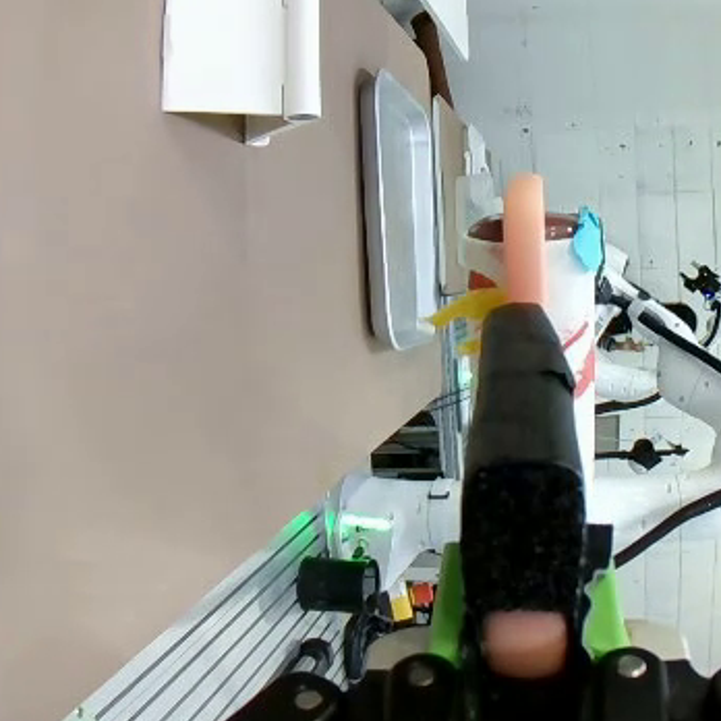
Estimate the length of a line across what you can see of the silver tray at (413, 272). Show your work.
Actual size ≈ 36.7 cm
Opposite edges: (395, 79), (406, 346)
Apparent size = √((406 - 395)² + (346 - 79)²) = 267 px
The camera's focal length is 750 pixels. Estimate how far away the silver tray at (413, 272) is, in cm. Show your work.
Depth = focal length · actual size / apparent size = 750 · 36.7 / 267 = 103.1 cm
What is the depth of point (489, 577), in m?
0.119
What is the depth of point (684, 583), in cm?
380.8
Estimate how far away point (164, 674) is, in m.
0.655
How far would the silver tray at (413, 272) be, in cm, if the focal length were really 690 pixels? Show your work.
Depth = focal length · actual size / apparent size = 690 · 36.7 / 267 = 94.8 cm
